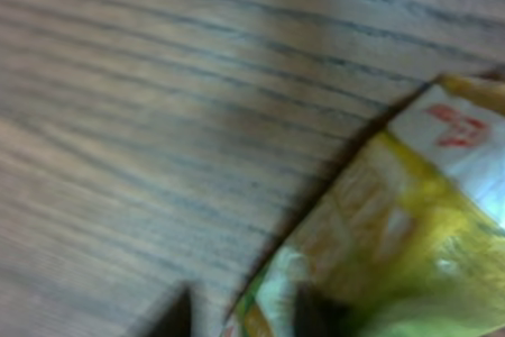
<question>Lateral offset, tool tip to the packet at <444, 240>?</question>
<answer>right: 0.045 metres</answer>
